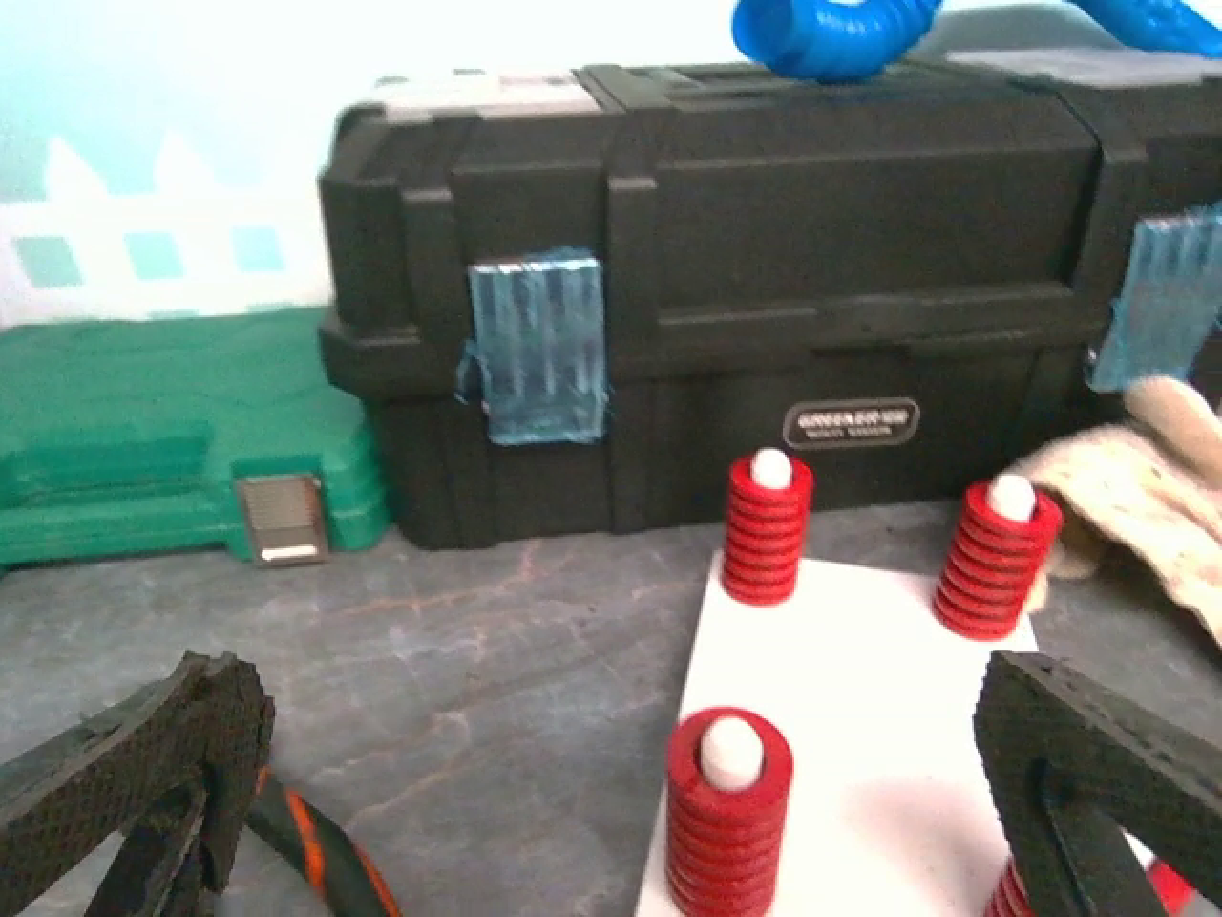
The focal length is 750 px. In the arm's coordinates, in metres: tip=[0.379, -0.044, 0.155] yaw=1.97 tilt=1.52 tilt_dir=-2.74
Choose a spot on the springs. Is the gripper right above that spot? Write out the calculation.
Springs: at (768, 532)
Where the gripper would land: below the image
Gap right in the image ≈ 0.046 m
Gap up in the image ≈ 0.161 m
Image right, in the arm's axes = (cos(yaw), sin(yaw)) = (cos(1.97), sin(1.97)) = (-0.389, 0.921)
Image up, in the arm's axes = (-sin(yaw), cos(yaw)) = (-0.921, -0.389)
Move = gap right * image right + gap up * image up = 0.046 * (-0.389, 0.921) + 0.161 * (-0.921, -0.389) = (-0.166, -0.020) m
New position = tip + move = (0.379, -0.044) + (-0.166, -0.020) = (0.213, -0.064) m
Distance to move = sqrt((-0.166)^2 + (-0.020)^2) = 0.167 m
Lined up (within 0.02 m)? 0.167 >= 0.02, so no
